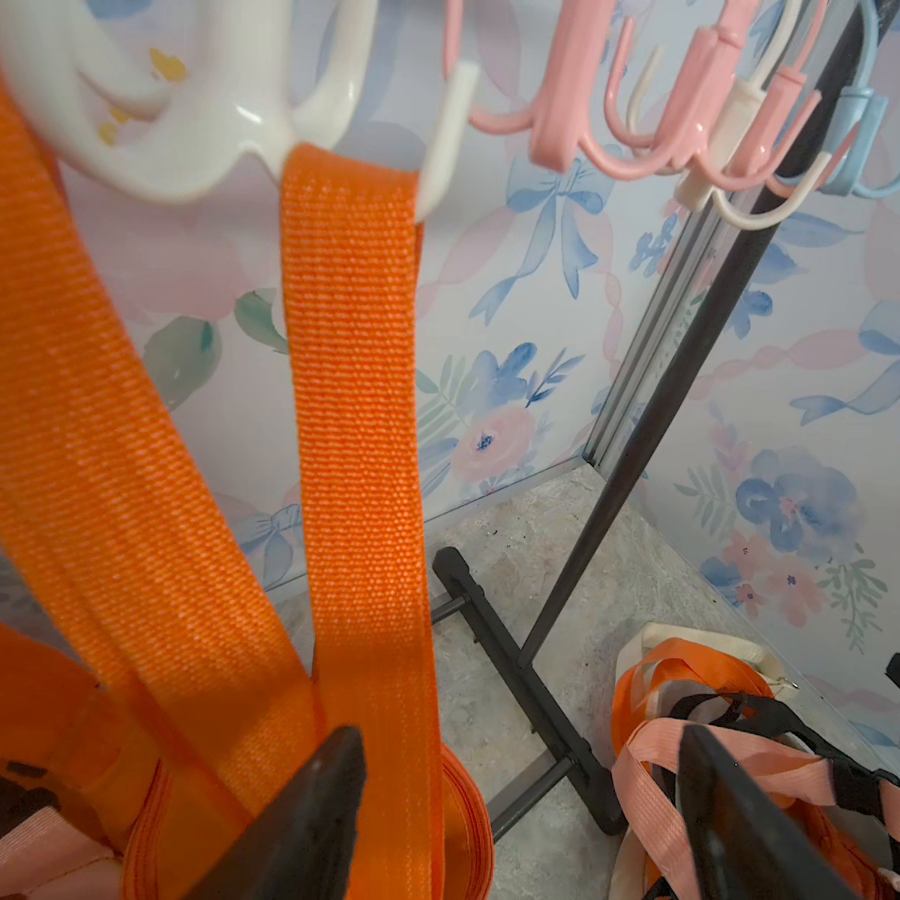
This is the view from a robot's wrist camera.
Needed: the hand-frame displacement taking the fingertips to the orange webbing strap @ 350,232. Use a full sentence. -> Relative to the gripper's fingertips, the orange webbing strap @ 350,232 is positioned 3.1 cm to the left, 8.1 cm up and 3.6 cm forward.
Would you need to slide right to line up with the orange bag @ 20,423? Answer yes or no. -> No
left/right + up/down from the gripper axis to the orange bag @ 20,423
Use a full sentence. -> The sideways and vertical offset from the gripper's axis to the orange bag @ 20,423 is 7.7 cm to the left and 5.8 cm up.
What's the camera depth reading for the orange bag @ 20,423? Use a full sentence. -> Along the camera's viewing axis, the orange bag @ 20,423 is 7.6 cm out.
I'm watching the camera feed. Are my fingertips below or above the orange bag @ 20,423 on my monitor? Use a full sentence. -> In the image, the fingertips are below the orange bag @ 20,423.
